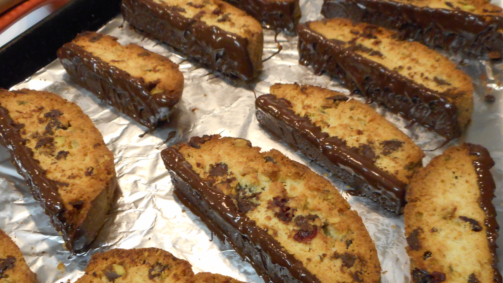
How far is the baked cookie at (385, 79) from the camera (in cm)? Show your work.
Edge pixels: (300, 24), (472, 112)
Real size ≈ 11.5 cm
Size in pixels = sqrt((472 - 300)^2 + (112 - 24)^2) = 193 px
Focal length ≈ 520 px
Depth = focal length * real size / size in pixels = 520 * 11.5 / 193 = 31.0 cm
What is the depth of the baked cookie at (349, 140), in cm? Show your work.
Edge pixels: (256, 99), (404, 196)
Real size ≈ 9.1 cm
Size in pixels = sqrt((404 - 256)^2 + (196 - 99)^2) = 177 px
Depth = focal length * real size / size in pixels = 520 * 9.1 / 177 = 26.7 cm
